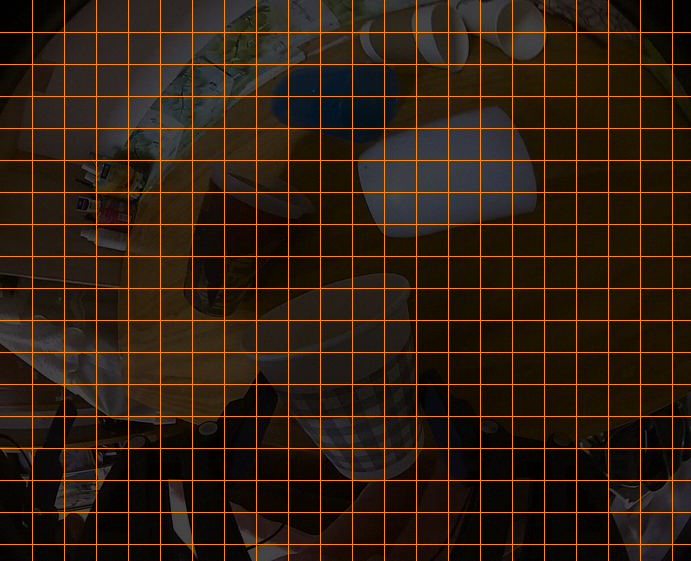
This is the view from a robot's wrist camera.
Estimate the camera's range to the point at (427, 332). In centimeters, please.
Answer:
About 16.2 cm.
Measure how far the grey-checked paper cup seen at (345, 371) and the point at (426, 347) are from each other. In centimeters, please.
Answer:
Somewhere around 9.5 cm.
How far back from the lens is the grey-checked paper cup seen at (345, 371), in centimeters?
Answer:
8.1 cm or so.
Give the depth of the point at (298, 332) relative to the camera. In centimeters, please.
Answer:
Depth: 11.6 cm.
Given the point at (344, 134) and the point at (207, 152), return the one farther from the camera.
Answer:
The point at (207, 152) is further away.
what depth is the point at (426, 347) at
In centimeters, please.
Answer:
It's roughly 16.2 cm from the lens.
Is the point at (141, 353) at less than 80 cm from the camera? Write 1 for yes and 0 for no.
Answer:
1
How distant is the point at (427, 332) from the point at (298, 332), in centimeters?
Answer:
8.5 cm
